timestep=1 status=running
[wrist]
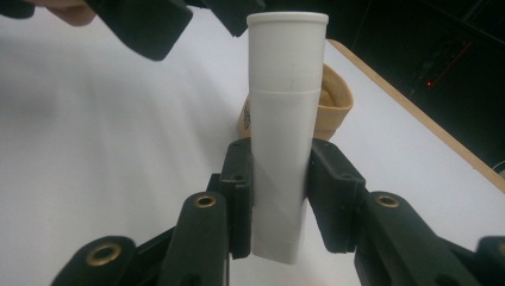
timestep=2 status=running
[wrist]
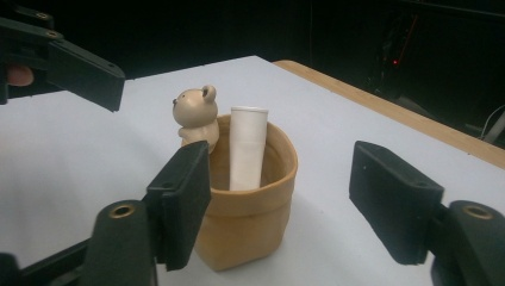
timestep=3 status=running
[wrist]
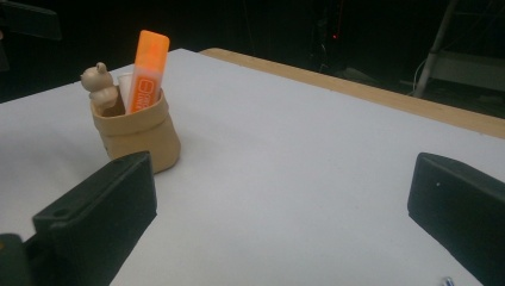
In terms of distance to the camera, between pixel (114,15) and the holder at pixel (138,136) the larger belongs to pixel (114,15).
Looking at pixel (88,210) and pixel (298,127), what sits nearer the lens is pixel (88,210).
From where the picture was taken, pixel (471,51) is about 1542 millimeters away.
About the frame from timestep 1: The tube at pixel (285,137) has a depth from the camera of 82 millimeters.
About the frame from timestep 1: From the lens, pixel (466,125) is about 1594 millimeters away.
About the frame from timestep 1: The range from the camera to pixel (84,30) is 278 millimeters.
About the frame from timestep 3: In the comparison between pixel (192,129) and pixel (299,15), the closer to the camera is pixel (192,129).
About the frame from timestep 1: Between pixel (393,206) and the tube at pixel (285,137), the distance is 35 millimeters.
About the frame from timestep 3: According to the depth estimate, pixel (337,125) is 336 millimeters from the camera.
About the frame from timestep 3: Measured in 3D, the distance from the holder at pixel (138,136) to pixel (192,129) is 109 millimeters.
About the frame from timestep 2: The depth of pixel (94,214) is 200 millimeters.
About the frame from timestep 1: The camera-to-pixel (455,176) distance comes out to 311 millimeters.
